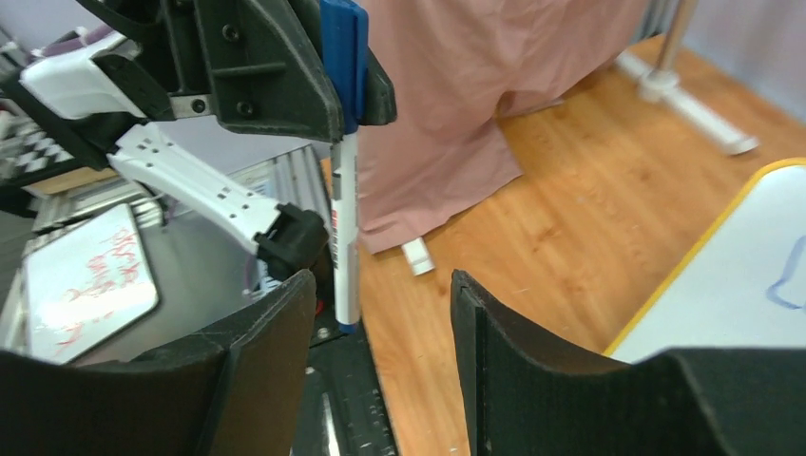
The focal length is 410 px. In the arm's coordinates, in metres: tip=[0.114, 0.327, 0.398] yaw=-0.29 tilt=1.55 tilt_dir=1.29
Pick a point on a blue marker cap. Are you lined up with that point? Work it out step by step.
Blue marker cap: at (345, 19)
Going straight down, the gripper lands: below the image
Offset right in the image ~ 0.003 m
Offset up in the image ~ 0.044 m
Image right, in the arm's axes = (cos(yaw), sin(yaw)) = (cos(-0.29), sin(-0.29)) = (0.958, -0.286)
Image up, in the arm's axes = (-sin(yaw), cos(yaw)) = (0.286, 0.958)
Move = offset right * image right + offset up * image up = 0.003 * (0.958, -0.286) + 0.044 * (0.286, 0.958) = (0.015, 0.041) m
Target = tip + move = (0.114, 0.327) + (0.015, 0.041) = (0.129, 0.368) m
Length of the move = sqrt(0.015**2 + 0.041**2) = 0.044 m
Lined up (within 0.02 m)? 0.044 >= 0.02, so no
